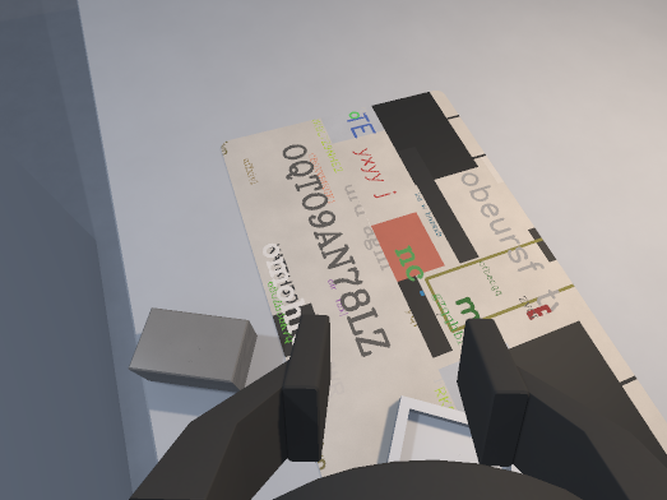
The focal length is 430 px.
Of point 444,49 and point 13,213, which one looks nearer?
point 444,49

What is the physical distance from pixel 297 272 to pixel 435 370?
0.14 meters

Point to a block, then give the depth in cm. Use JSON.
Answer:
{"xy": [194, 350], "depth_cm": 29.5}

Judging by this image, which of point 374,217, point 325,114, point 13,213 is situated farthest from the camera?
point 13,213

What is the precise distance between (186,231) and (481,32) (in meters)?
0.43

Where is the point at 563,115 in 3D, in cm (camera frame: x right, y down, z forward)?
(25.2, -14.8, 45.3)

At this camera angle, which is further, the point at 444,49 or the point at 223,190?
the point at 444,49

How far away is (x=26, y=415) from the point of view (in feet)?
2.47

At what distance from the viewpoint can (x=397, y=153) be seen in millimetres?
427

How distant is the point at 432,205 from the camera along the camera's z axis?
0.40m

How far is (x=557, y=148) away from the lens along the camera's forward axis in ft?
1.41

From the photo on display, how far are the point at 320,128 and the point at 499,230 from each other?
207 mm

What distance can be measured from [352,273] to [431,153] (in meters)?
0.16

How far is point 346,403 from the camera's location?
1.013 ft

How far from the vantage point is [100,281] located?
1.27 meters

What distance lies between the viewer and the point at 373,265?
14.36 inches

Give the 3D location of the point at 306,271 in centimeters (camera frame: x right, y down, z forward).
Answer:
(-2.2, 1.8, 36.4)

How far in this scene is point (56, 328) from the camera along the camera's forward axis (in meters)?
0.95
